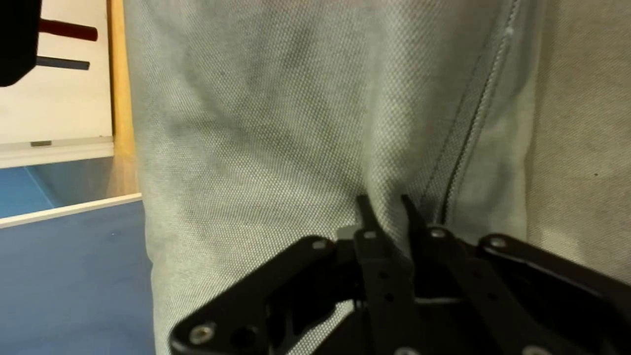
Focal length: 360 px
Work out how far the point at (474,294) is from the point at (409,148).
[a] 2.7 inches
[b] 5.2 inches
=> [a]
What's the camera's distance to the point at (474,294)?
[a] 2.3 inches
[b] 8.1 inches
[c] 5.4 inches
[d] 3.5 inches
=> [d]
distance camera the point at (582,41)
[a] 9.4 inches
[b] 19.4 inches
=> [a]
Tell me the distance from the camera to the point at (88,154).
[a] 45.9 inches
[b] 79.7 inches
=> [b]
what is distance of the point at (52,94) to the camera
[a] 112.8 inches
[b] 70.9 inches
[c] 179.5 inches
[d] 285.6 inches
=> [b]
